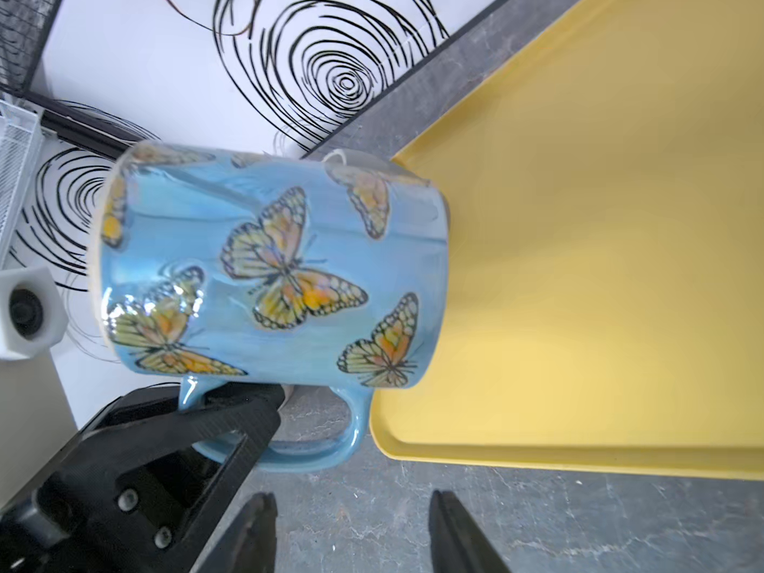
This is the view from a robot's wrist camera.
The vertical direction in the image that takes the gripper toward the butterfly mug is up.
In image terms, to be aligned with the gripper, the yellow tray located at (x=657, y=170) must travel to the left.
To come in line with the gripper, the butterfly mug has to travel across the image to the right.
Vertical direction in the photo, the butterfly mug to the yellow tray located at (x=657, y=170): up.
the depth move for the yellow tray located at (x=657, y=170) to reach the butterfly mug, relative to the camera, is closer
